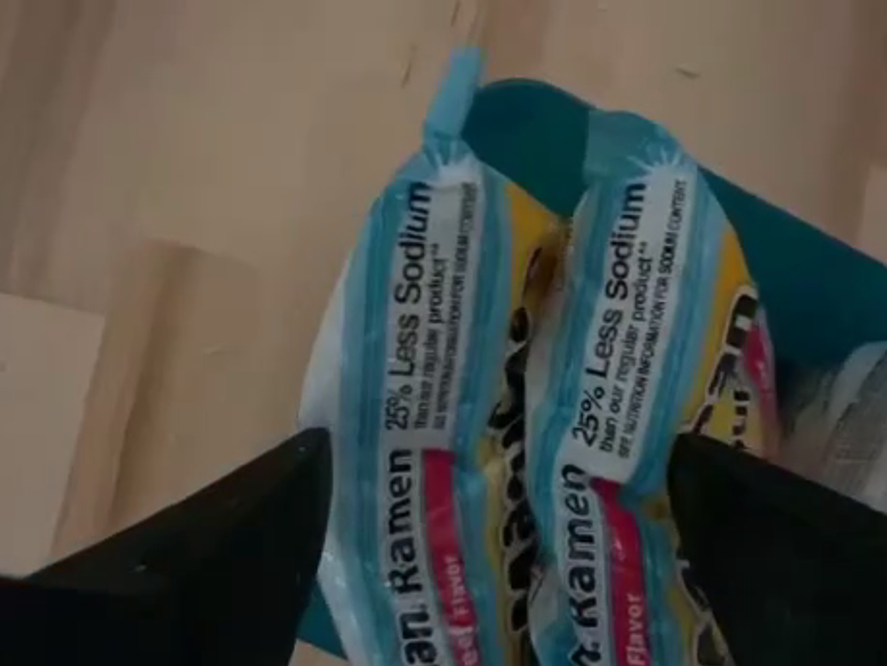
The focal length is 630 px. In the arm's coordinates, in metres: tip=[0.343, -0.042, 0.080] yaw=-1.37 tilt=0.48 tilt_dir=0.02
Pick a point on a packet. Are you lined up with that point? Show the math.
Packet: pixel (417, 370)
Spot straight below the gripper: (511, 463)
Gap right in the image ≈ -0.017 m
Gap up in the image ≈ 0.016 m
Image right, in the arm's axes = (cos(yaw), sin(yaw)) = (cos(-1.37), sin(-1.37)) = (0.199, -0.980)
Image up, in the arm's axes = (-sin(yaw), cos(yaw)) = (0.980, 0.199)
Move = gap right × image right + gap up × image up = -0.017 × (0.199, -0.980) + 0.016 × (0.980, 0.199) = (0.012, 0.020) m
Goal = tip + move = (0.343, -0.042) + (0.012, 0.020) = (0.355, -0.022) m
Length of the move = √(0.012² + 0.020²) = 0.023 m
Lined up (within 0.02 m)? 0.023 ≥ 0.02, so no
